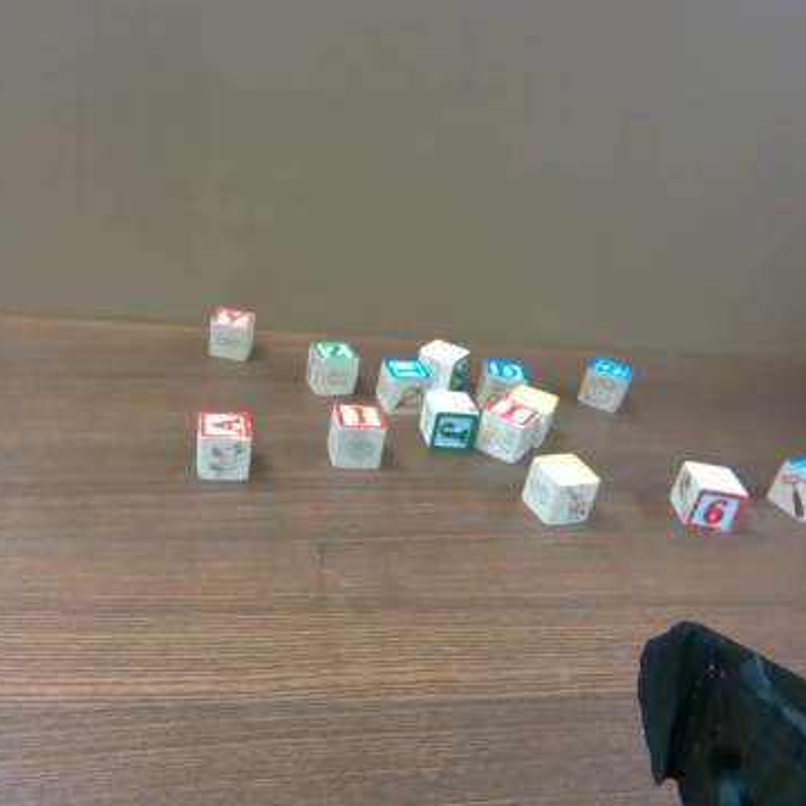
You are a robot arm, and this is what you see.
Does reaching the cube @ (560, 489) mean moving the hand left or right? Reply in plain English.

To reach the cube @ (560, 489), the hand has to go right.

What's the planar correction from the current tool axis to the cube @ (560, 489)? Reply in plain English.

To line the gripper up with the cube @ (560, 489) in its own frame, it should move 0.144 meters to the right and 0.156 meters down.

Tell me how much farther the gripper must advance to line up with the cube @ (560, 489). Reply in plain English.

For the fingertips to be even with the cube @ (560, 489), the arm must advance 0.285 meters.

